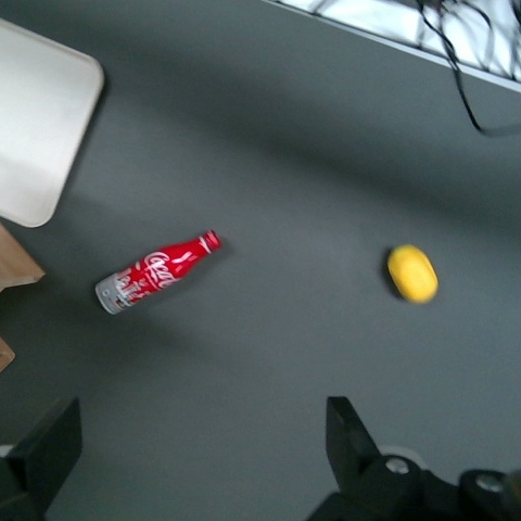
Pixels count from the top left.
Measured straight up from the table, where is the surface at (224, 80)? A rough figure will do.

Measured up from the table, the surface at (224, 80) is at 0 inches.

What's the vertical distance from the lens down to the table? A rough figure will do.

The camera is 25 inches above the table.

